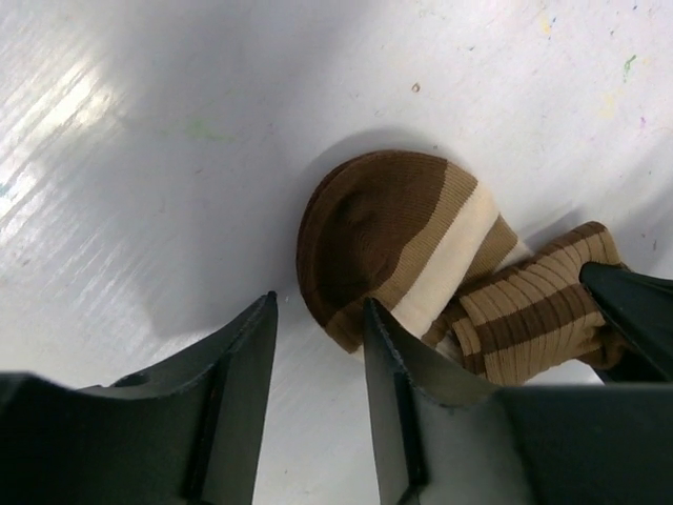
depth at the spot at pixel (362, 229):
14.9 cm
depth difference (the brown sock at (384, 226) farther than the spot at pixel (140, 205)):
2.6 cm
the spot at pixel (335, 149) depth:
13.9 cm
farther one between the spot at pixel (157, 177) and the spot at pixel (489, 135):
the spot at pixel (489, 135)
